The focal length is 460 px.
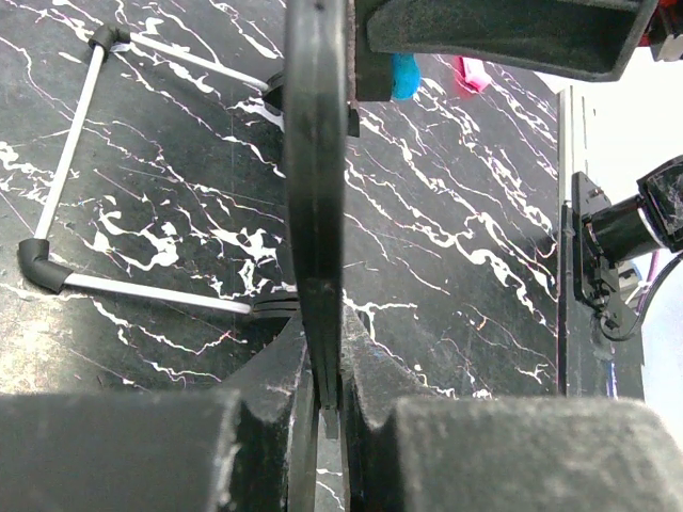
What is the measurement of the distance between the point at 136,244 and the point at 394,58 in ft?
0.481

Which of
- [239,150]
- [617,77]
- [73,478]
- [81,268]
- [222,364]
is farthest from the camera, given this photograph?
[239,150]

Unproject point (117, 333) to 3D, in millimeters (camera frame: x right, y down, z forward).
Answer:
(-99, 34, 201)

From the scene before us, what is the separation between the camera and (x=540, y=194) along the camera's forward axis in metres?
0.495

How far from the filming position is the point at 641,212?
46.5 cm

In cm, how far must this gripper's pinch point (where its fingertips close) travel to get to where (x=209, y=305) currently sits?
10.3

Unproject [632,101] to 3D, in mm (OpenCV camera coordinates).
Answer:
(428, -227, 680)

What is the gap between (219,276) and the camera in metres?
0.241

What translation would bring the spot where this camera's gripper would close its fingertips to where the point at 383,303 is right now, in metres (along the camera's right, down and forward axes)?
(0.031, 0.011, 0.152)

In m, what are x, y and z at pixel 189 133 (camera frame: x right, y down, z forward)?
(-0.088, -0.071, 0.266)

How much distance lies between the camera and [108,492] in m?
0.030

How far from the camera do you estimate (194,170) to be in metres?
0.258

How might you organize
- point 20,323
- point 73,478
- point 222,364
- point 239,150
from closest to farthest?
point 73,478, point 20,323, point 222,364, point 239,150

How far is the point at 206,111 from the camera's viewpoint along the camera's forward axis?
0.916 feet

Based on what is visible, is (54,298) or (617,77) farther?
(54,298)

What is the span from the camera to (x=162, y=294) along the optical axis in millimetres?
219

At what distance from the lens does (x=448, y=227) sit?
376 mm

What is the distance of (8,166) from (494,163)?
40.2 cm

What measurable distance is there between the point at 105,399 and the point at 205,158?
24.8cm

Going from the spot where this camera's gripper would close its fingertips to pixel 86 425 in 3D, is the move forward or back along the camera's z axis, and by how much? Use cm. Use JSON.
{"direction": "back", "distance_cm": 11.6}

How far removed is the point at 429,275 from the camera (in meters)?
0.338

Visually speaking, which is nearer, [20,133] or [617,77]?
[617,77]

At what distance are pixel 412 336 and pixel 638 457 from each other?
0.278 m

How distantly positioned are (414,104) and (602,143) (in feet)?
1.337

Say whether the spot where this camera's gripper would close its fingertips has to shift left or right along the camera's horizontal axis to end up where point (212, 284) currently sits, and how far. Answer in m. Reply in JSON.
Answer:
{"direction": "left", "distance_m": 0.062}

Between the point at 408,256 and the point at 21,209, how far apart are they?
0.762 feet

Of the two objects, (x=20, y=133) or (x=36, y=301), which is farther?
(x=20, y=133)
